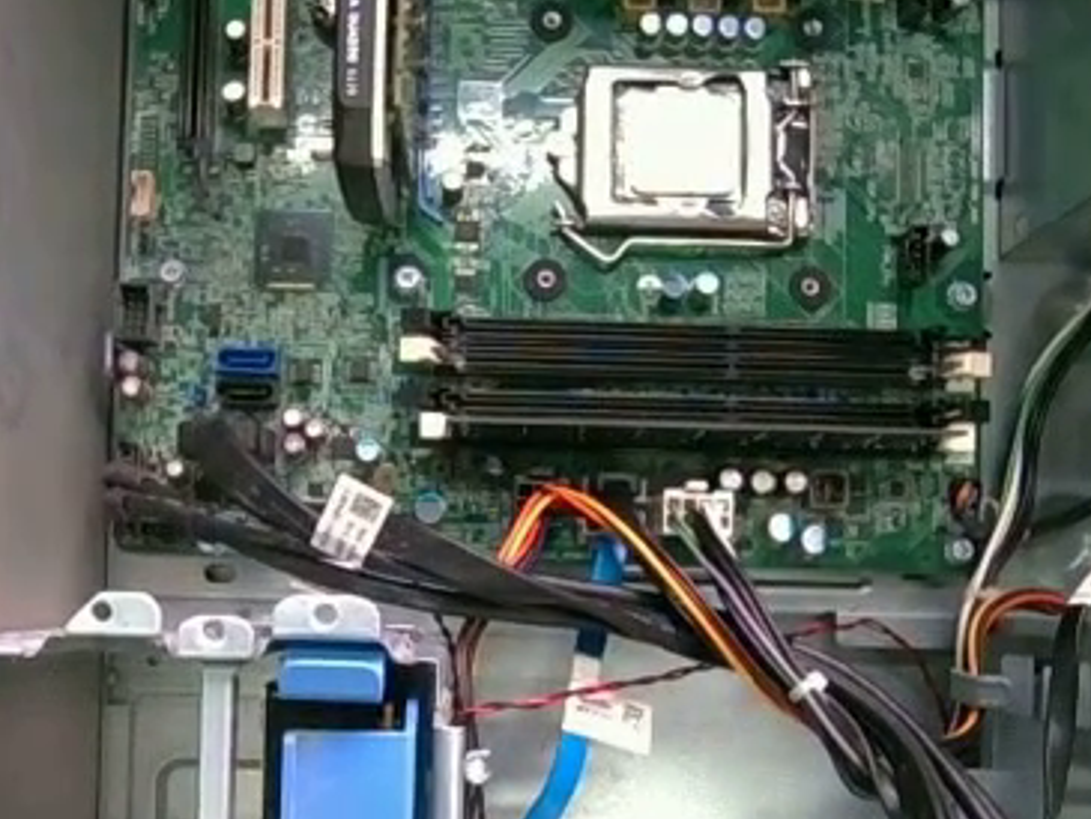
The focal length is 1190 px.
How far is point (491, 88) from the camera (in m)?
0.335
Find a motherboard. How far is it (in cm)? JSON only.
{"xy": [557, 159], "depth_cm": 33.3}
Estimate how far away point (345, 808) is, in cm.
19.0
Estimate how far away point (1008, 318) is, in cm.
34.4
